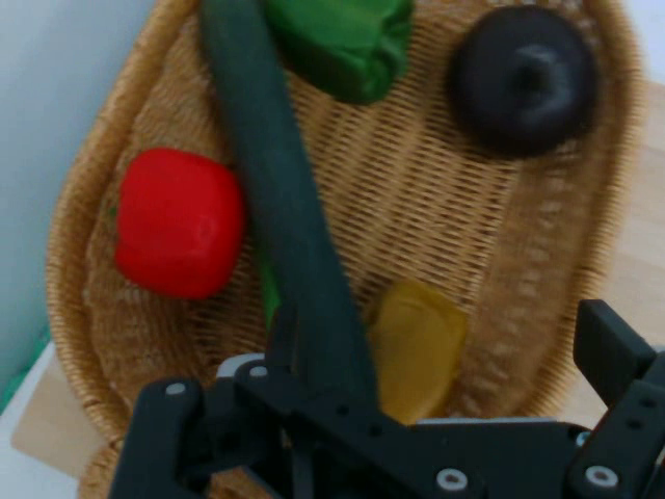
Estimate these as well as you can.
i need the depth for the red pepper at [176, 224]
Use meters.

Looks like 0.312 m.

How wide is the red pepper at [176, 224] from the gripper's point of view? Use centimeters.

Somewhere near 6.4 cm.

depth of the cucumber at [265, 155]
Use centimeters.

31.2 cm.

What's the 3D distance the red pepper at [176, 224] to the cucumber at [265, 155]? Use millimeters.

Close to 56 mm.

